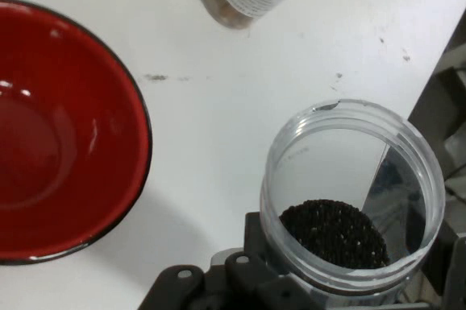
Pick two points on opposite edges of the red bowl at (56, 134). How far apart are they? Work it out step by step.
Physical size: about 13.9 cm
Edge pixels: (76, 23), (76, 250)
Size in the image = 250 - 23 = 227 px
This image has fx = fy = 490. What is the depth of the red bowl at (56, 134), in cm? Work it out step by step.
Distance = focal length * physical size / size in the image = 490 * 13.9 / 227 = 30.0 cm
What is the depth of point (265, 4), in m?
0.413
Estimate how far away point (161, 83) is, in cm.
40.0
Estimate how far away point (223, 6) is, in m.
0.428
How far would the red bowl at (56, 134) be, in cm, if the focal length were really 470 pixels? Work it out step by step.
Distance = focal length * physical size / size in the image = 470 * 13.9 / 227 = 28.8 cm
